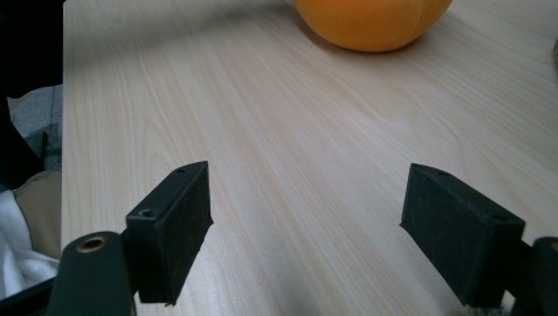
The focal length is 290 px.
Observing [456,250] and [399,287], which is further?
[399,287]

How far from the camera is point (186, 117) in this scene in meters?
0.234

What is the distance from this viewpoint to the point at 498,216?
6.5 centimetres

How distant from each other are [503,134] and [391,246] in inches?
4.46

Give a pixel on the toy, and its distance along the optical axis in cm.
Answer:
(373, 23), 21.5 cm

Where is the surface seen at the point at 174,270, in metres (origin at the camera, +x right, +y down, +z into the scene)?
(-0.026, 0.028, 0.071)

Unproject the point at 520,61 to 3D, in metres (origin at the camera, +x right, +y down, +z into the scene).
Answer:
(0.194, -0.078, 0.228)

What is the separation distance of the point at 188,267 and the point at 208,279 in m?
0.080

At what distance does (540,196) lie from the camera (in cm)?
15.8

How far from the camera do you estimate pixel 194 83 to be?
0.860ft

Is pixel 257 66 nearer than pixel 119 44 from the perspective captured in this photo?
Yes

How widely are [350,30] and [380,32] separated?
0.023 meters

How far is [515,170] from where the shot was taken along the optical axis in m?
0.170

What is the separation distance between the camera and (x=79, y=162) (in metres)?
0.217

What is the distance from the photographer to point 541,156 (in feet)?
0.568

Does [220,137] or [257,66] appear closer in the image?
[220,137]

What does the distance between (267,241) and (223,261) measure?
27mm

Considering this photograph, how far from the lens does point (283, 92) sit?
239 millimetres
